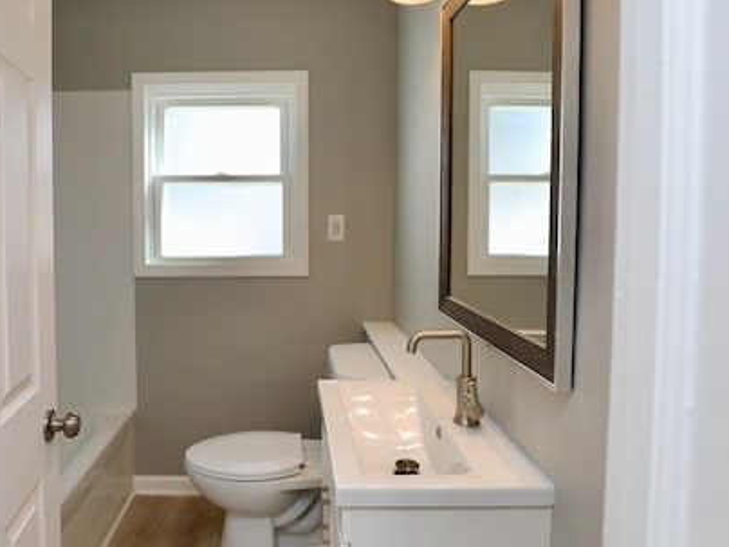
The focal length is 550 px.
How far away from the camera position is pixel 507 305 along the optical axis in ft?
4.09

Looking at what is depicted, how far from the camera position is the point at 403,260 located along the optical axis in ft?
7.91

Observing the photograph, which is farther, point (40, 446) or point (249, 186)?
point (249, 186)

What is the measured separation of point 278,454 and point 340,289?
84 centimetres

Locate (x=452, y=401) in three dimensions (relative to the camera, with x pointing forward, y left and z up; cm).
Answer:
(154, -22, -34)

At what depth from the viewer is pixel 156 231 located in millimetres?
2499

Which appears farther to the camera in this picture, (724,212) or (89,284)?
(89,284)

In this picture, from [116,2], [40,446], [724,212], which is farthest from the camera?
[116,2]

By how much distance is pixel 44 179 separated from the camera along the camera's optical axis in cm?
97

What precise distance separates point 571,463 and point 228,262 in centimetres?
182

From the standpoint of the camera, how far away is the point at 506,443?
1266 millimetres

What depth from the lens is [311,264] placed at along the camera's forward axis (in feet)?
8.42

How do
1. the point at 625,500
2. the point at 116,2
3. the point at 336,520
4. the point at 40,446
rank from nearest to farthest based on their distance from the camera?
1. the point at 625,500
2. the point at 40,446
3. the point at 336,520
4. the point at 116,2

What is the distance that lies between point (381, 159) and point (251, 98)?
2.24 feet

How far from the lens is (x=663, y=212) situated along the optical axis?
39cm

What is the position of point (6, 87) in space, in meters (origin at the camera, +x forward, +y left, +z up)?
(0.79, 0.58, 0.30)

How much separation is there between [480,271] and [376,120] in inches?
53.6

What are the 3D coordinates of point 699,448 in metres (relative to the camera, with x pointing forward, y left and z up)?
(0.39, -0.21, -0.11)

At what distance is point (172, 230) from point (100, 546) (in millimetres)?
1369

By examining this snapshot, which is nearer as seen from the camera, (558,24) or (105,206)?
(558,24)

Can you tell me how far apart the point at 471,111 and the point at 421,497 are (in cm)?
92

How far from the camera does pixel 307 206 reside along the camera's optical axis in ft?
8.32

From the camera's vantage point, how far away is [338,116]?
8.27 feet
